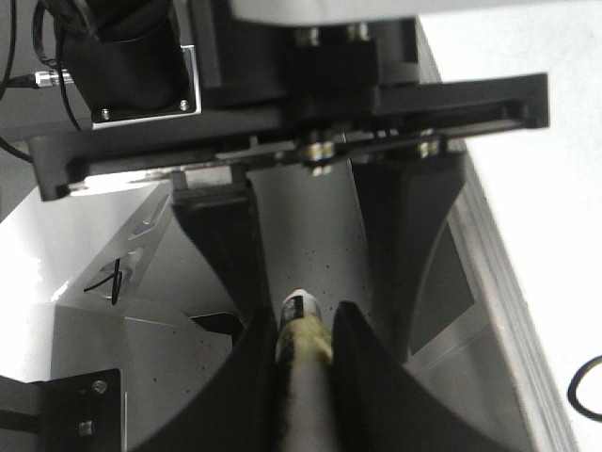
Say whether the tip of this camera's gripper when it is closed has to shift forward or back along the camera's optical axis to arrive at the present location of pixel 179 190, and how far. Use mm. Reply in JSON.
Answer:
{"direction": "forward", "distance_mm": 29}

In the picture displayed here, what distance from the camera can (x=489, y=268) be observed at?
0.847ft

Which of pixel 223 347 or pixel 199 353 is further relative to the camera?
pixel 223 347

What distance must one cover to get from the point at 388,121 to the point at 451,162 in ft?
0.084

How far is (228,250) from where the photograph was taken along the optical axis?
15.4 centimetres

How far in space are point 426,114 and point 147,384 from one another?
53.1 cm

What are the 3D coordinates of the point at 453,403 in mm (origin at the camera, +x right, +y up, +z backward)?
(146, -183, -454)

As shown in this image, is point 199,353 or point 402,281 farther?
point 199,353

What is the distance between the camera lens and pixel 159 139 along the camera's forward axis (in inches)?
5.10

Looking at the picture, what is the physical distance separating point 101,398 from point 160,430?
286mm

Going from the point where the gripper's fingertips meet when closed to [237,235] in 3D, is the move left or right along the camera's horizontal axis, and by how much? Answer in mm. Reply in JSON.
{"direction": "left", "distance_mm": 23}

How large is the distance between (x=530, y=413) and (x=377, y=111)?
17.6cm

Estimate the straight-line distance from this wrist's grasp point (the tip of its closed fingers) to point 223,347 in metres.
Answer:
0.810

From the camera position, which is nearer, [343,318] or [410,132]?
[343,318]

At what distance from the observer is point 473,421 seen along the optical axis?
16.02 inches

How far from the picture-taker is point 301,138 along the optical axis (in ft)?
0.432

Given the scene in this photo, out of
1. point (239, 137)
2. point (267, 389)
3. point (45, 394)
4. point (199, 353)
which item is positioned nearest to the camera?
point (267, 389)

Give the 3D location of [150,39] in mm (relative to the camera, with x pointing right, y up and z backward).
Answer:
(-116, 133, -350)

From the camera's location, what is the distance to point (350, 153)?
0.140 meters

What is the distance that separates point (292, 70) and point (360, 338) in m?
0.072

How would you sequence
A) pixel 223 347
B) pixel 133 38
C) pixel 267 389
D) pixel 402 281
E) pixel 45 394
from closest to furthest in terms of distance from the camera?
1. pixel 267 389
2. pixel 402 281
3. pixel 45 394
4. pixel 133 38
5. pixel 223 347

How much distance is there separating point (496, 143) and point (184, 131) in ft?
0.693

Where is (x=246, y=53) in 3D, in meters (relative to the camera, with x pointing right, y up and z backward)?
(-0.016, 0.044, -0.126)

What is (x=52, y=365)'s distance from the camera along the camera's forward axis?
1.335 feet

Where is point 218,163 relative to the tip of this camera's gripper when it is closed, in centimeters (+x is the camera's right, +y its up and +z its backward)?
(-2.8, 4.8, -2.7)

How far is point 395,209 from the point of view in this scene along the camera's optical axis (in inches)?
6.54

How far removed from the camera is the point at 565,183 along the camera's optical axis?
24.8 centimetres
